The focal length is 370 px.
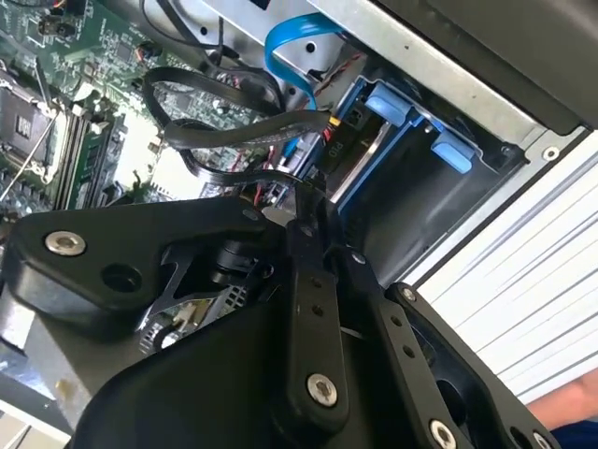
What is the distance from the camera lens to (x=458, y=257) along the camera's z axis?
338 millimetres

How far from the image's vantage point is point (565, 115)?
0.392 ft

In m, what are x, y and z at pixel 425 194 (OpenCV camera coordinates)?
(0.070, -0.016, 0.202)

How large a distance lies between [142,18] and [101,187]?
16.2 cm

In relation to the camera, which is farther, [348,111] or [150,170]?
[150,170]

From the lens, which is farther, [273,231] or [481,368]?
[273,231]

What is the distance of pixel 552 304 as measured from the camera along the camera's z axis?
336 millimetres

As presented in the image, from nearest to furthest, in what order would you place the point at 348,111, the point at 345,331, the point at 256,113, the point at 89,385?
the point at 89,385 → the point at 345,331 → the point at 348,111 → the point at 256,113

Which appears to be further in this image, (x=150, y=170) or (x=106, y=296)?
(x=150, y=170)

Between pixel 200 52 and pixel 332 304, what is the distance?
0.265 m

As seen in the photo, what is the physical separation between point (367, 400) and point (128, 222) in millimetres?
65

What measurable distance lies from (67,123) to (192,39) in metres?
0.147

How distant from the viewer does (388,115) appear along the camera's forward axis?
0.462 ft

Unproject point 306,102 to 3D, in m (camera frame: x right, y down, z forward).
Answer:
(0.007, -0.093, 0.287)

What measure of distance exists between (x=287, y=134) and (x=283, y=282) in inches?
2.66

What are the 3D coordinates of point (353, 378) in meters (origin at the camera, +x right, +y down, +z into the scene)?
(0.012, 0.033, 0.079)

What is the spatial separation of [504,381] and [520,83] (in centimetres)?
38.1

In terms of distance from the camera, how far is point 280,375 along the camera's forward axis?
6.7 cm

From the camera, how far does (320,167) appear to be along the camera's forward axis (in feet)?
0.552

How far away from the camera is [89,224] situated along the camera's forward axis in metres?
0.078

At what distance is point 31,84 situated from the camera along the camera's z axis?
326 millimetres

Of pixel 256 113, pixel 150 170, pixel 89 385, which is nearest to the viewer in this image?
pixel 89 385

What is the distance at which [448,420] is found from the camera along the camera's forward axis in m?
0.069
